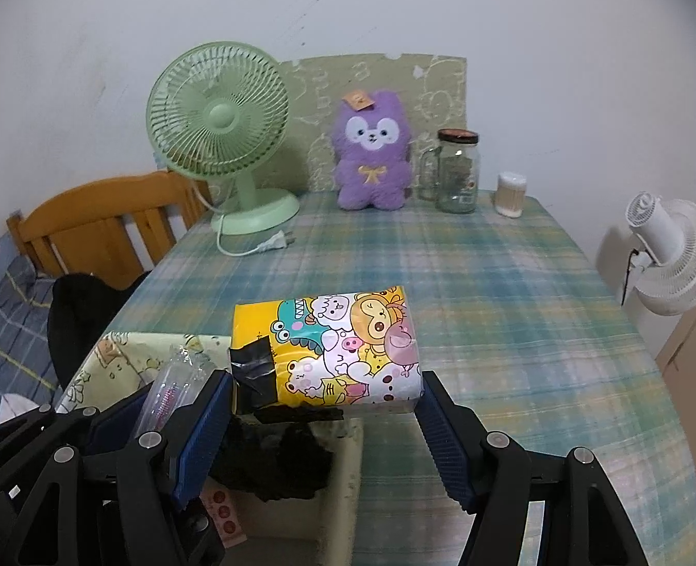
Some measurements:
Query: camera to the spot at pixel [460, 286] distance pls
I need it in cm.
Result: 37.0 cm, roughly.
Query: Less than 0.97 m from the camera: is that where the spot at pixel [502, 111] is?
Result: Yep
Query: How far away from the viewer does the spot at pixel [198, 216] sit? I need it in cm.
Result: Roughly 65.2 cm from the viewpoint.
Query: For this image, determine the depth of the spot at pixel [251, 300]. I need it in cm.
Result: Its depth is about 37.6 cm.
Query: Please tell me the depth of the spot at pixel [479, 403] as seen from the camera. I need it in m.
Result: About 0.243 m from the camera.
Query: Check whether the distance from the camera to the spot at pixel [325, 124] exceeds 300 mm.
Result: Yep
